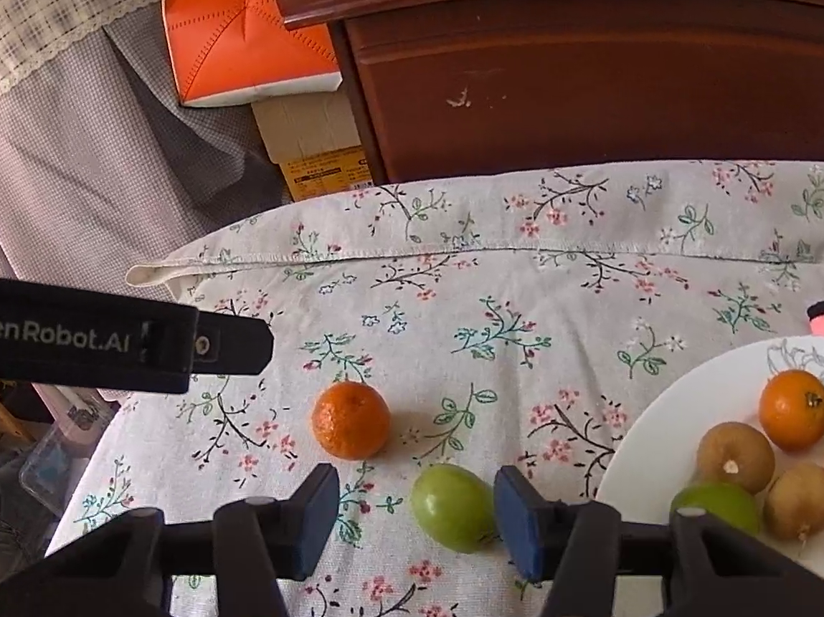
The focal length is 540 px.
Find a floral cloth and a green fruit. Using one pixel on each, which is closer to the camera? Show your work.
Floral cloth: at (518, 317), depth ≈ 26.8 cm
Green fruit: at (450, 501), depth ≈ 17.9 cm
Compare the depths: 17.9 < 26.8
Closer to the camera: green fruit
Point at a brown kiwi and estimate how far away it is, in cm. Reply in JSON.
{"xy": [733, 453], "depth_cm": 15.6}
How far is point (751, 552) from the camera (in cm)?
6.8
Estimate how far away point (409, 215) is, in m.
0.323
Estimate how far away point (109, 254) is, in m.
0.483
